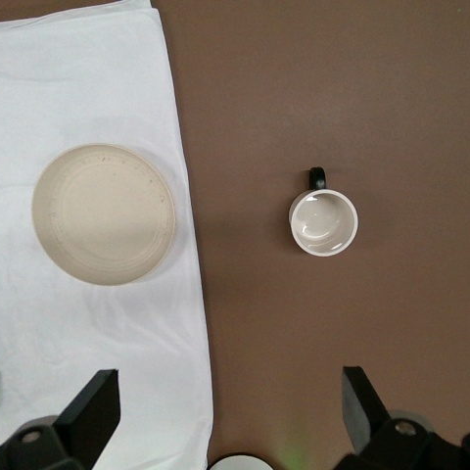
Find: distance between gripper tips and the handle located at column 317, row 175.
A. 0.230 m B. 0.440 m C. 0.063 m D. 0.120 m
B
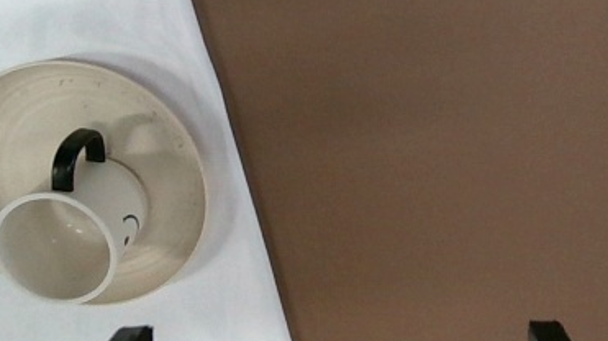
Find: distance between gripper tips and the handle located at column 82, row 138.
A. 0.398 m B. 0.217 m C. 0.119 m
A
